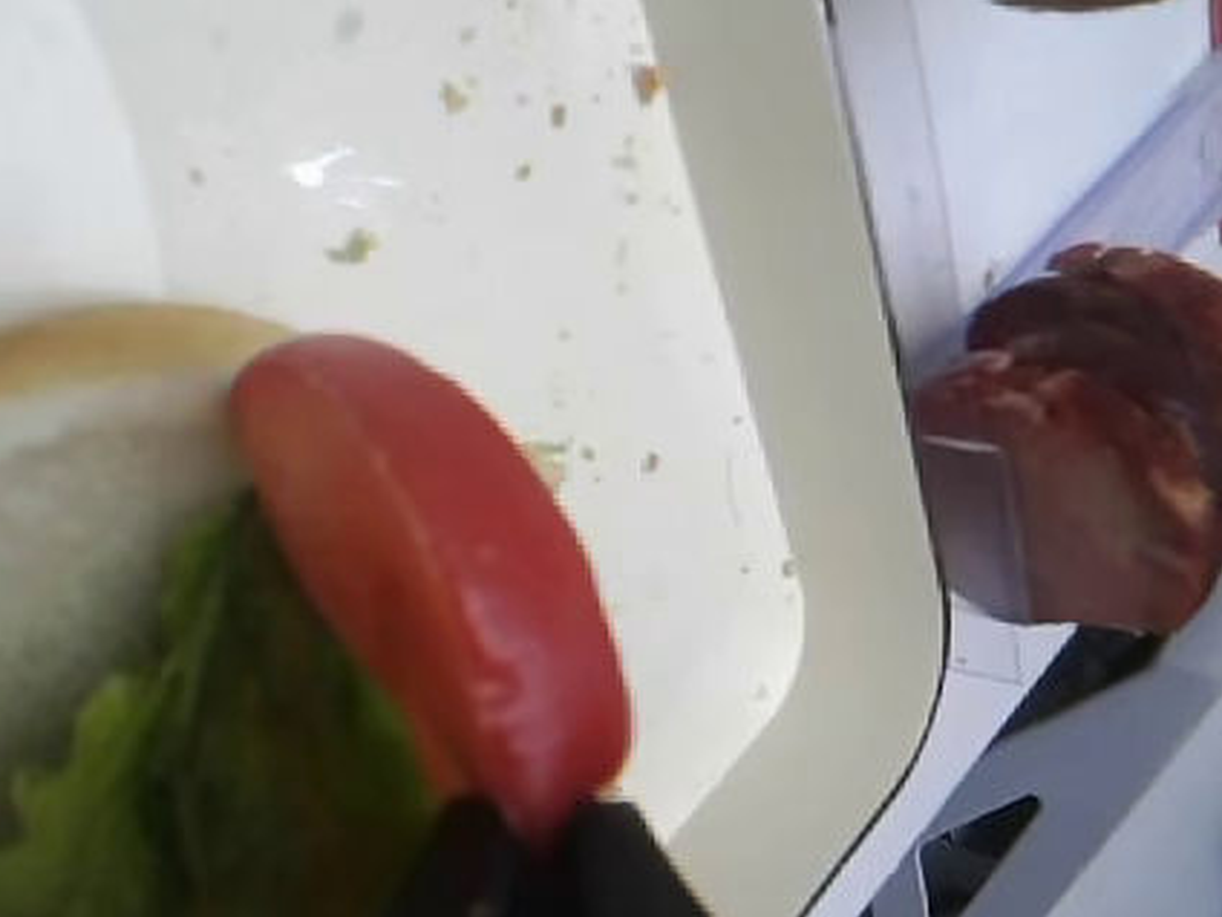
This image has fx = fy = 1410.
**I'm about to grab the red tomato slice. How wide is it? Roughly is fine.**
1 inch

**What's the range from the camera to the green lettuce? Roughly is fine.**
5 inches

